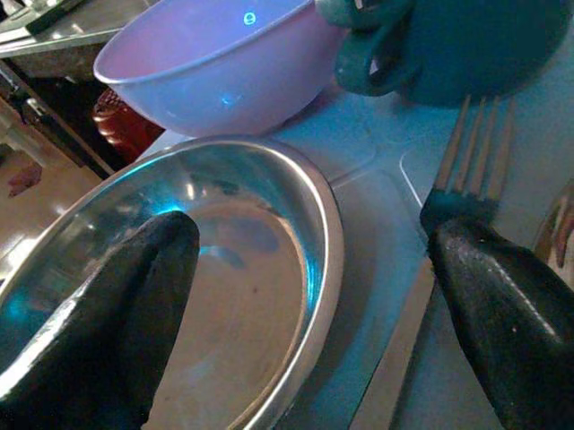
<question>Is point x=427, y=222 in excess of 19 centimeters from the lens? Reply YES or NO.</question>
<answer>NO</answer>
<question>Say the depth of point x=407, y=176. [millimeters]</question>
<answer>about 141 millimeters</answer>
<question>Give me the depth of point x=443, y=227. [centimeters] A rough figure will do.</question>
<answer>about 9 centimeters</answer>
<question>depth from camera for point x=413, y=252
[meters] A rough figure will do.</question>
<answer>about 0.12 meters</answer>
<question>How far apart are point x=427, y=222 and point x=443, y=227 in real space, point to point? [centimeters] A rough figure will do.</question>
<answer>about 3 centimeters</answer>
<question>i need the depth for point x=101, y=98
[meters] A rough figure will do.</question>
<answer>about 1.11 meters</answer>
